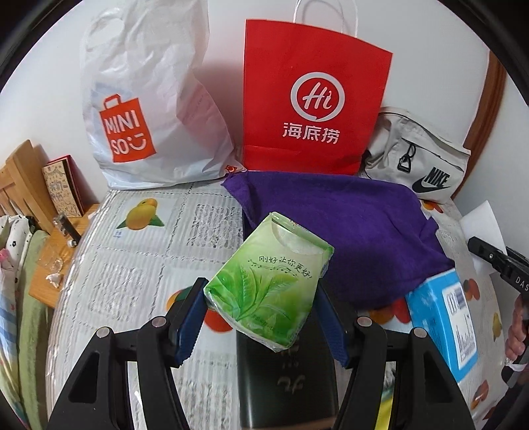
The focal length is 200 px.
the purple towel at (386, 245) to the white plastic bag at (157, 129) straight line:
14.5 inches
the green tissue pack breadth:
2.0 inches
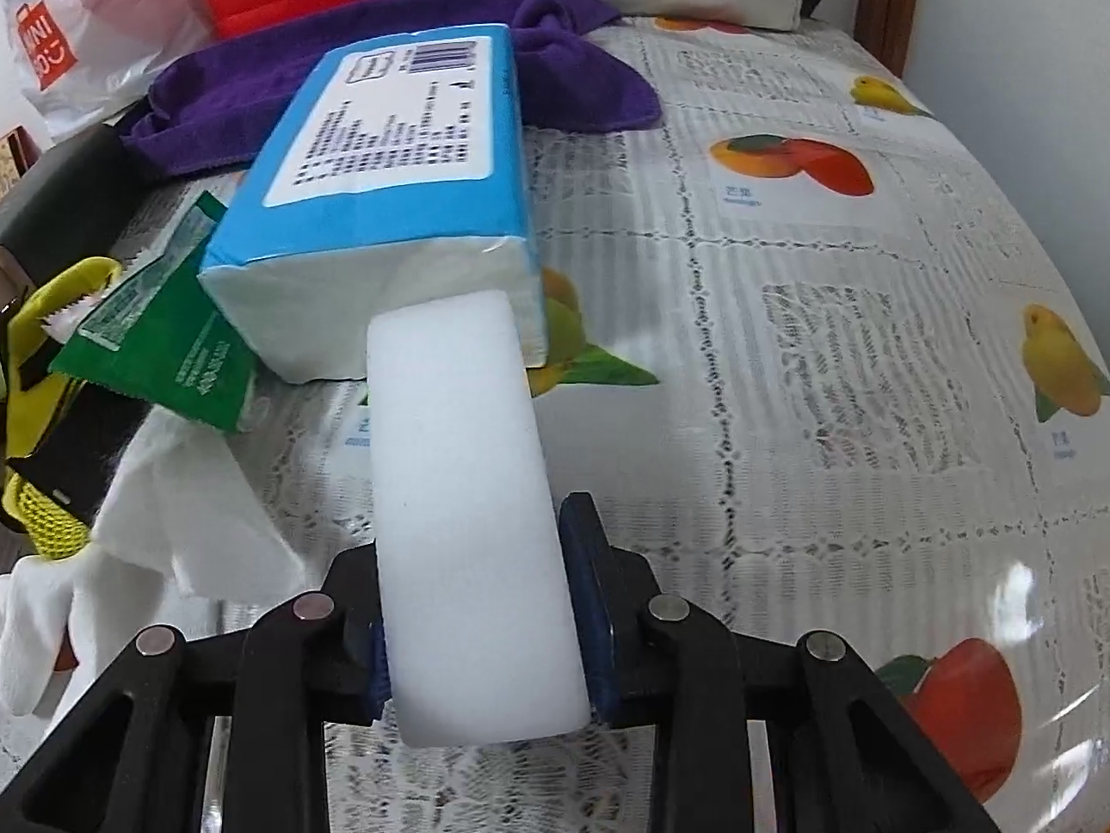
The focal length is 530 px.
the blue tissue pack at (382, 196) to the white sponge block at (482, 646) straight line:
4.1 inches
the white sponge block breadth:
1.2 inches
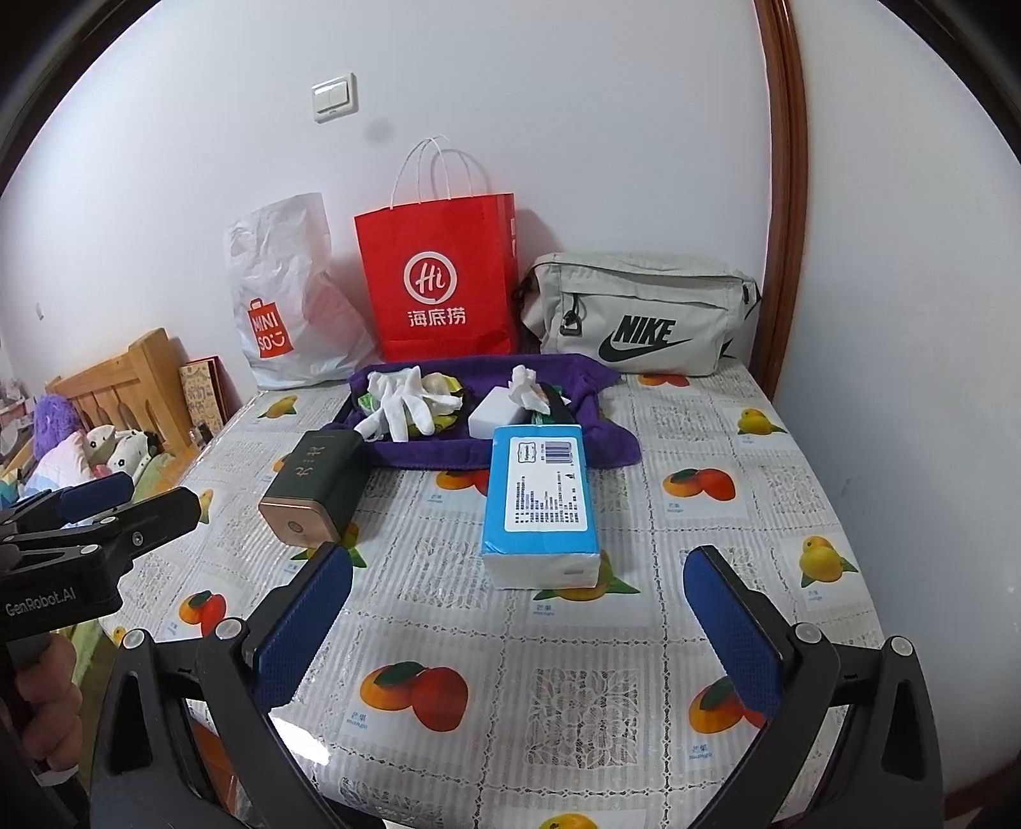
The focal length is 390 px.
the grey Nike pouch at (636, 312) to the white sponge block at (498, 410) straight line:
10.1 inches
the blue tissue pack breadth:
3.4 inches
